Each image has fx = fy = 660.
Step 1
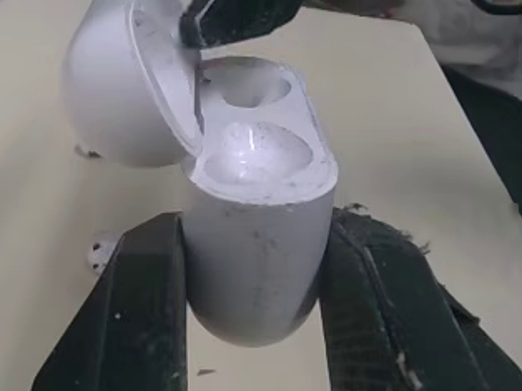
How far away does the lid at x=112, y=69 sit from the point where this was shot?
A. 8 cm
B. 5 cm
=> A
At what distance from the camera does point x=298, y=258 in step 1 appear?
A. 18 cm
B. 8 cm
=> B
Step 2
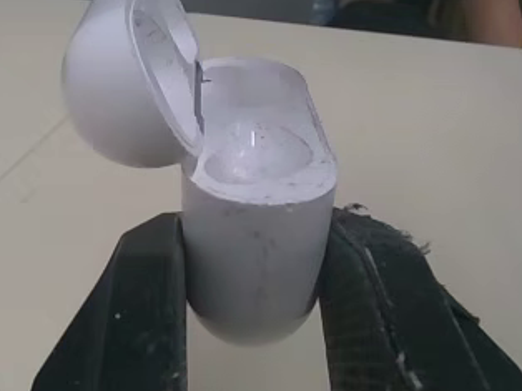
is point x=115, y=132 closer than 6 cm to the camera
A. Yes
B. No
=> B
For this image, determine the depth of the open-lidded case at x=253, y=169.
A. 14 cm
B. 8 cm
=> B
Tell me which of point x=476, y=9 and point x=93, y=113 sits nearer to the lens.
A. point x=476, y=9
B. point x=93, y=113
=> B
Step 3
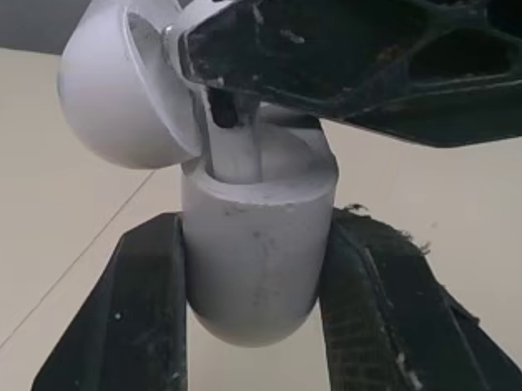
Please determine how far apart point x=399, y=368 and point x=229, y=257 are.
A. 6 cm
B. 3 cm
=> B
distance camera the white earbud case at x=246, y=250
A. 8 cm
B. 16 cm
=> A
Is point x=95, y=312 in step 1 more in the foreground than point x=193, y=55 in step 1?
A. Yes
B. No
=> A
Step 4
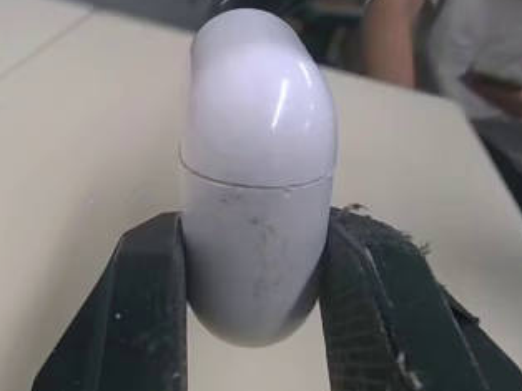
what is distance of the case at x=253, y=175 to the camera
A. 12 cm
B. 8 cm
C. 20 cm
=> B
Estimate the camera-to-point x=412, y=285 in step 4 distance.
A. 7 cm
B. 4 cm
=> A
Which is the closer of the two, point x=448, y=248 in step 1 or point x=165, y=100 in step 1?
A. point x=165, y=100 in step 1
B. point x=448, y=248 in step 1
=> A
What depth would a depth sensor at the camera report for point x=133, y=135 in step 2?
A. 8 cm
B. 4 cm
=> A
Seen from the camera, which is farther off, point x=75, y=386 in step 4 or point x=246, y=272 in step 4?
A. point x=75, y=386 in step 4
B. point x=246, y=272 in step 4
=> B
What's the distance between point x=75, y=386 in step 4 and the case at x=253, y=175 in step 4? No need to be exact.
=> 3 cm.
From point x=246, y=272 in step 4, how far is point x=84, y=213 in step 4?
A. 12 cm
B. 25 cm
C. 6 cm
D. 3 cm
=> B
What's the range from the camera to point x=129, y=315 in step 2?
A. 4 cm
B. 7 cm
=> B
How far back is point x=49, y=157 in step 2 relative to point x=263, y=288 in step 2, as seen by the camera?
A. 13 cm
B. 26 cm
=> B
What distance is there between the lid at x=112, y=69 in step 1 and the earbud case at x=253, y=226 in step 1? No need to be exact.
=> 3 cm.
